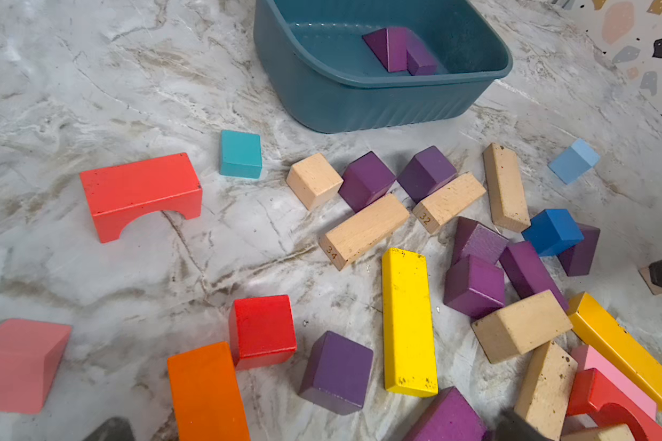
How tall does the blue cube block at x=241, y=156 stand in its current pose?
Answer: 15 mm
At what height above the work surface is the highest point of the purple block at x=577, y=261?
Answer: 25 mm
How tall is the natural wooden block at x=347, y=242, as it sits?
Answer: 16 mm
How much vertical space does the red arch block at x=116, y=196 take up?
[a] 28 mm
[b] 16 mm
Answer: a
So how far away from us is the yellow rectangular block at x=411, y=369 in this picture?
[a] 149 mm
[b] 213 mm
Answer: b
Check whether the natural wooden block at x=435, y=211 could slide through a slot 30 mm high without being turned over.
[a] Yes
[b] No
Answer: a
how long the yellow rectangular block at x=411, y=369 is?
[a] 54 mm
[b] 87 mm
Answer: b
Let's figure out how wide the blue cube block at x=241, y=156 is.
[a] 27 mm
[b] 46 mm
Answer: a
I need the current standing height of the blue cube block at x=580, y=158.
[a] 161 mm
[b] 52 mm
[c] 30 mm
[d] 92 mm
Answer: c
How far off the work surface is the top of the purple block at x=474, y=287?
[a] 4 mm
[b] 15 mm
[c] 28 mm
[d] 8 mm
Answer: c
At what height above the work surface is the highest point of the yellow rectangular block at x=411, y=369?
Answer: 15 mm
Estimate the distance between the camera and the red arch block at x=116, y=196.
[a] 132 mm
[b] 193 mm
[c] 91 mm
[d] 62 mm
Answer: b
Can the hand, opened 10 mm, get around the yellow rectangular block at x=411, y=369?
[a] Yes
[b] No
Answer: b
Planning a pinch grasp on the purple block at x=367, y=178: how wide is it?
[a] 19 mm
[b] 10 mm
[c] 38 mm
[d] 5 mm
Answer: c
